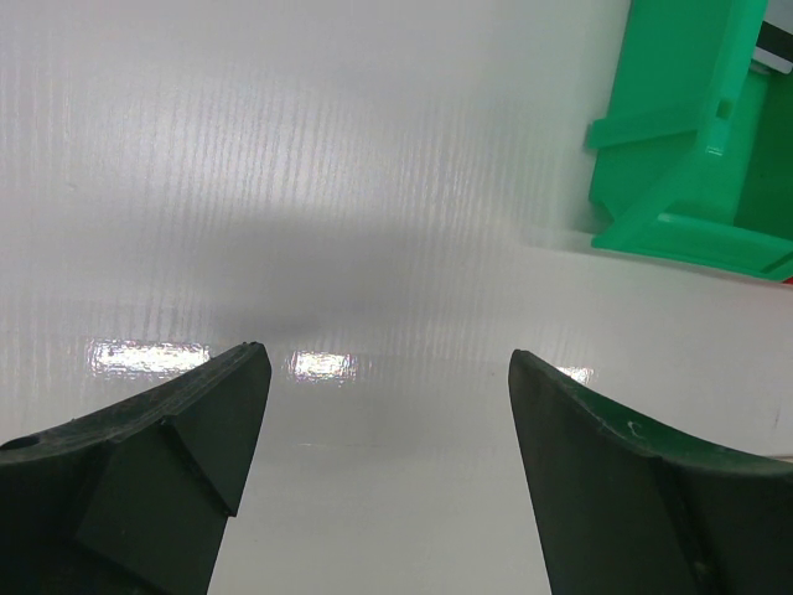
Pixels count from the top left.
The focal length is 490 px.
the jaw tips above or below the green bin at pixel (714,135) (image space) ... below
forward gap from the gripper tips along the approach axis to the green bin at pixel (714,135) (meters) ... 0.081
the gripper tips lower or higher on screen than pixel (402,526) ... higher
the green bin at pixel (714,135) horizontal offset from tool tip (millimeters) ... 120 to the right
